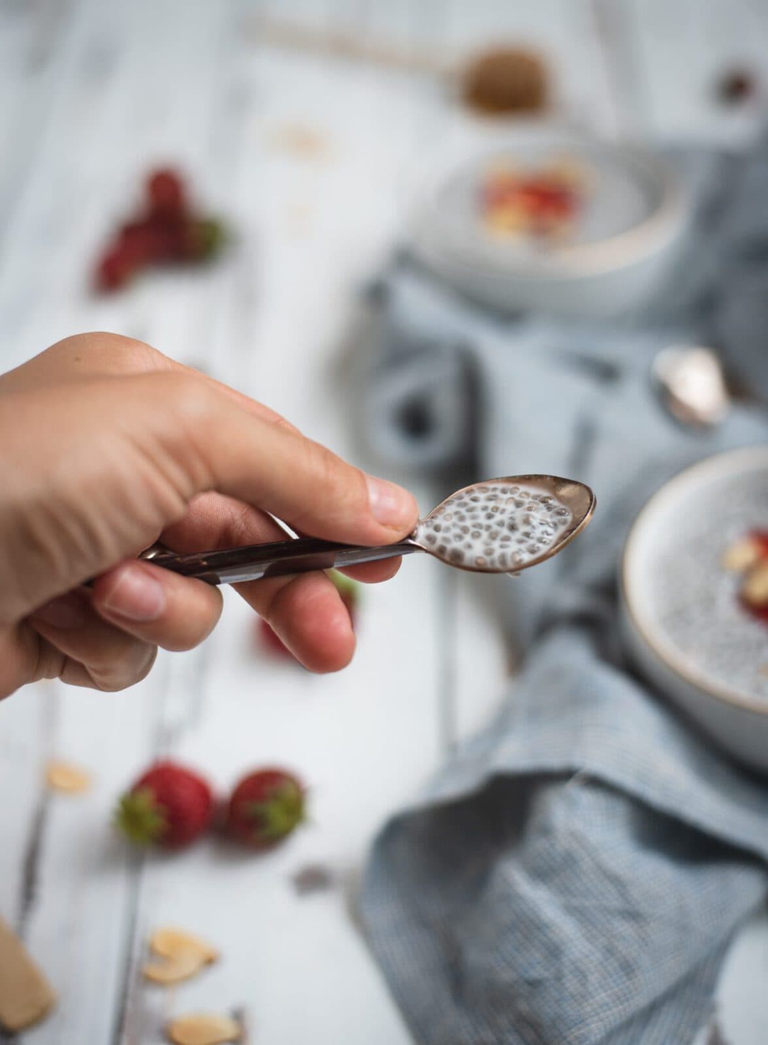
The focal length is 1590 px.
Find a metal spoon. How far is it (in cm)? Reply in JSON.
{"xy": [426, 535], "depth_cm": 43.9}
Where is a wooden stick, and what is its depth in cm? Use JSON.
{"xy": [346, 47], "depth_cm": 85.9}
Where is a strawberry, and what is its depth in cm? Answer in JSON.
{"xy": [347, 600], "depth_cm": 54.9}
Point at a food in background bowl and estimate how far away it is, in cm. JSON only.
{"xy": [533, 200], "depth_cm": 67.4}
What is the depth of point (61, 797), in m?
0.511
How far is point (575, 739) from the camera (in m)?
0.480
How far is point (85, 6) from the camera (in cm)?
90.7
